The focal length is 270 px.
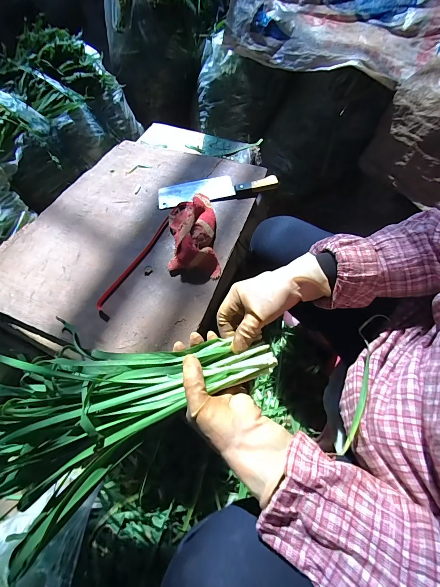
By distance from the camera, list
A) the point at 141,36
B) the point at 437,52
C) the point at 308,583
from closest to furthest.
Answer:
the point at 308,583 < the point at 437,52 < the point at 141,36

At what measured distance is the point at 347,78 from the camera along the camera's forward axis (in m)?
0.621

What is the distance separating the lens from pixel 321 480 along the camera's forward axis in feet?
0.932

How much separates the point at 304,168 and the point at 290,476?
3.014 ft

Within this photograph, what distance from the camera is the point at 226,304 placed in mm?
366

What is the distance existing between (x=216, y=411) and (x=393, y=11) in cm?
109.1

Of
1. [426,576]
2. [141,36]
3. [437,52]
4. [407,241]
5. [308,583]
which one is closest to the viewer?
[426,576]

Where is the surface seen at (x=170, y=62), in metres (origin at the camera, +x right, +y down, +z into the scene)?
(-0.189, -0.885, 0.913)

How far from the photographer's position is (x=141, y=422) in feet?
1.072

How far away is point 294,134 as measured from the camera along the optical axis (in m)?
0.831

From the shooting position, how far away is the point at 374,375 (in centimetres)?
36.4

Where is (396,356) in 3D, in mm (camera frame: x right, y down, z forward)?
(226, 76, 363)

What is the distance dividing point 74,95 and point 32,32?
219mm

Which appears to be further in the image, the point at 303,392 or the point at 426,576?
the point at 303,392

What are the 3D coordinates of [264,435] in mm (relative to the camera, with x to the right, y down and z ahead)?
(49, 151, 321)

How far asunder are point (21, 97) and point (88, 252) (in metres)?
0.540

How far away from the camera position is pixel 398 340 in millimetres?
374

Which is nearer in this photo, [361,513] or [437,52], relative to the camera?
[361,513]

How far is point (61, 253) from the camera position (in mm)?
548

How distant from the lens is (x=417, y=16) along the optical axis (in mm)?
633

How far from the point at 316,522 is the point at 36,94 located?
3.494 feet

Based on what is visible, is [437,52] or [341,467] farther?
[437,52]

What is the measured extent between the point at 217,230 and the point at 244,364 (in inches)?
11.86
